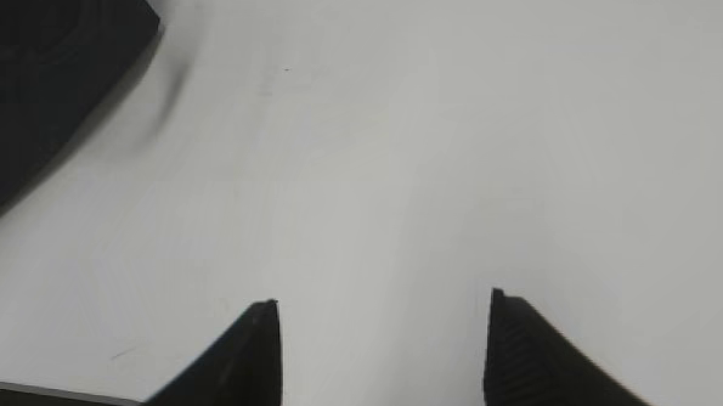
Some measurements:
I want to know how far the bag at pixel (61, 57) is from the camera. Roughly is fine.
38 centimetres.

How much do the fingers need to go left or right to get in line with the bag at pixel (61, 57)? Roughly is fine.
Left 20 centimetres.

